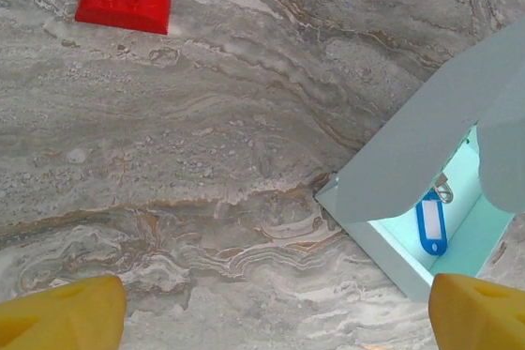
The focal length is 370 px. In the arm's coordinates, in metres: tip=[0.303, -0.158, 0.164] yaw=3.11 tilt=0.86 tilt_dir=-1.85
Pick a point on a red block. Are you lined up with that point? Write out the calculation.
Red block: at (117, 0)
Where the gripper would land if it went straight down: (209, 302)
Gap right in the picture ≈ -0.080 m
Gap up in the picture ≈ 0.194 m
Picture right, in the arm's axes = (cos(yaw), sin(yaw)) = (cos(3.11), sin(3.11)) = (-1.000, 0.032)
Picture up, in the arm's axes = (-sin(yaw), cos(yaw)) = (-0.032, -1.000)
Move = gap right × picture right + gap up × picture up = -0.080 × (-1.000, 0.032) + 0.194 × (-0.032, -1.000) = (0.074, -0.197) m
New position = tip + move = (0.303, -0.158) + (0.074, -0.197) = (0.377, -0.355) m
Distance to move = √(0.074² + (-0.197)²) = 0.210 m
Lined up (within 0.02 m)? 0.210 ≥ 0.02, so no
